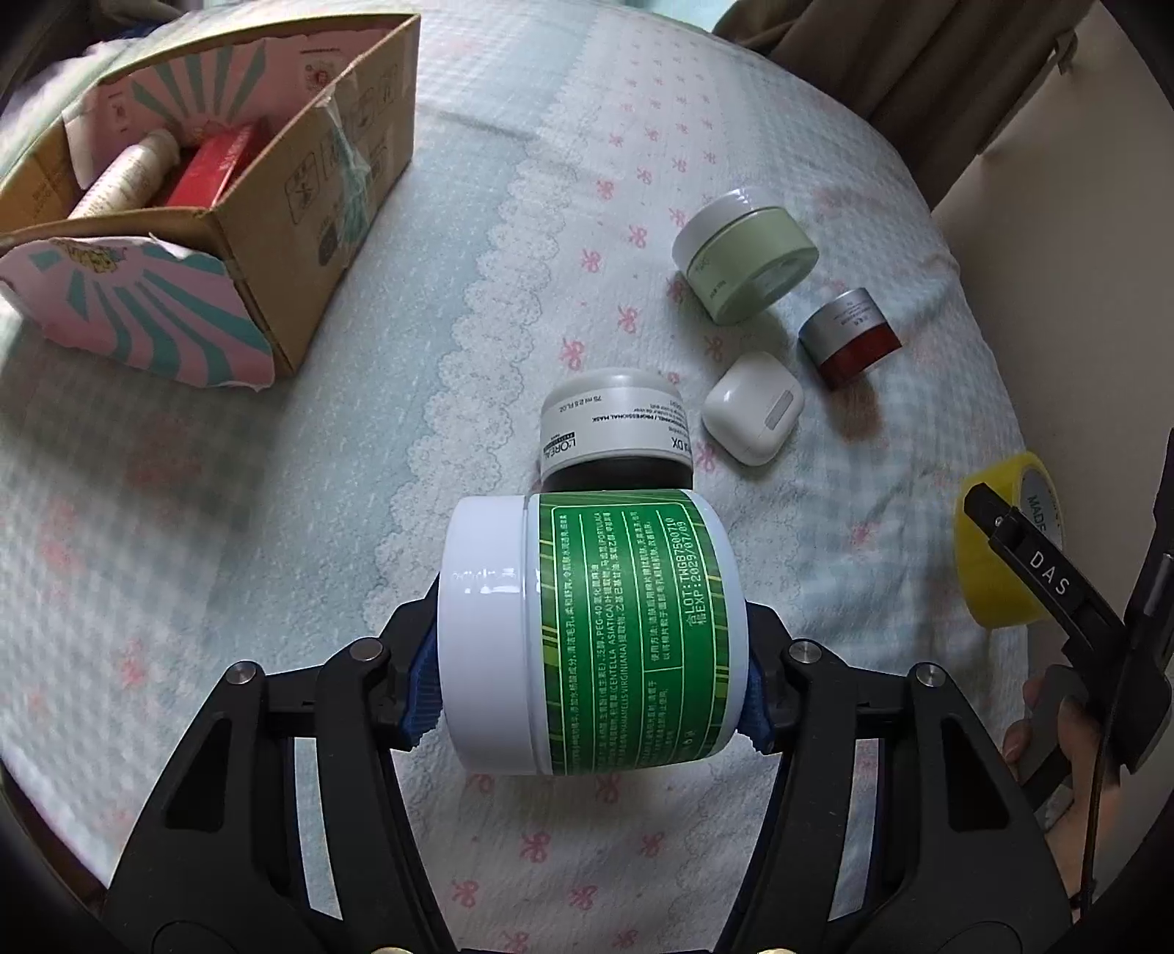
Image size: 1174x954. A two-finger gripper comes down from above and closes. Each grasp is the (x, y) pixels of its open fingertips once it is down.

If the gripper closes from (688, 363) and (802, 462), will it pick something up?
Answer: Yes

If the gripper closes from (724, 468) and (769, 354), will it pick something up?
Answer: No

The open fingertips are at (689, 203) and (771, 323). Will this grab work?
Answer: Yes

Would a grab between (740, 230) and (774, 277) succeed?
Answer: No

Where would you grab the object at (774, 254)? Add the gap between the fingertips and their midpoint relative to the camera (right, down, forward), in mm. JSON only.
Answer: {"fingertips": [[688, 197], [799, 321]], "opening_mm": 89, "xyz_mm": [80, -100, 209]}

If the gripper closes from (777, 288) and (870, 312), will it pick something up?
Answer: No

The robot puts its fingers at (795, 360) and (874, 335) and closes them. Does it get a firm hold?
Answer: Yes

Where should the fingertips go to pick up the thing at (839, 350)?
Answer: [[807, 296], [874, 391]]

